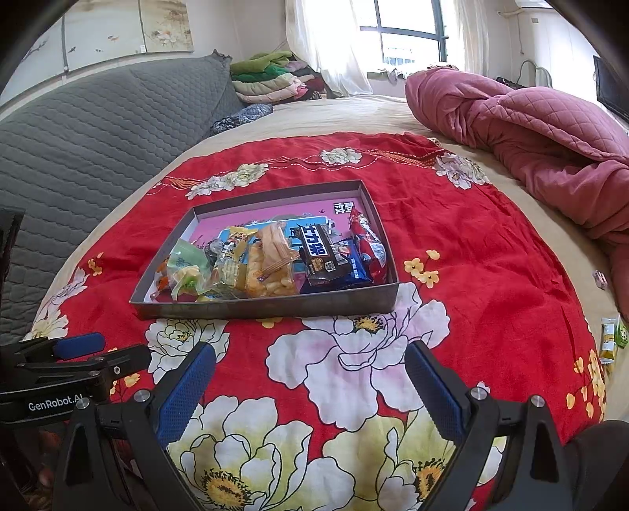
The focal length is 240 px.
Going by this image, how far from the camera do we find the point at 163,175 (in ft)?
2.27

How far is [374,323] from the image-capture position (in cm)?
20.8

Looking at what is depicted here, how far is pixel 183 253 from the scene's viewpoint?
26.5 centimetres

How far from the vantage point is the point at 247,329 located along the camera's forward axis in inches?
8.75

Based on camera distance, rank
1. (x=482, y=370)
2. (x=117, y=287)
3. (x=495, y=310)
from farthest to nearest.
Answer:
1. (x=117, y=287)
2. (x=495, y=310)
3. (x=482, y=370)

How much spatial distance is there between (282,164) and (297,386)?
469mm

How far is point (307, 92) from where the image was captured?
1.52 m

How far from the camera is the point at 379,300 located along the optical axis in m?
0.21

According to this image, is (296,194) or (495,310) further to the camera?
(296,194)

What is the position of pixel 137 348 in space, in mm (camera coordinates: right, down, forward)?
(-118, 50, 127)

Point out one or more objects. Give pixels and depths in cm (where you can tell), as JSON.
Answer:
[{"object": "grey quilted headboard", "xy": [86, 129]}, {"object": "dark chocolate bar", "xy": [320, 255], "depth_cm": 22.0}, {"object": "red packet", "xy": [367, 244], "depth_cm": 23.5}, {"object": "rumpled pink quilt", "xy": [530, 129]}]

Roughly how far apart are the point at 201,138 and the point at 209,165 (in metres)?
0.67

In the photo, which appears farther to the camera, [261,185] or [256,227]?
[261,185]

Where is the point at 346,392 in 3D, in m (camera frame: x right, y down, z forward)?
(0.026, 0.089, 0.167)

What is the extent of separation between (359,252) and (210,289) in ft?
0.52

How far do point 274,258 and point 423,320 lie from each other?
0.474 ft

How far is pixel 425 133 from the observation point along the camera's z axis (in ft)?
2.11

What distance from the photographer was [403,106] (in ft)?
3.26
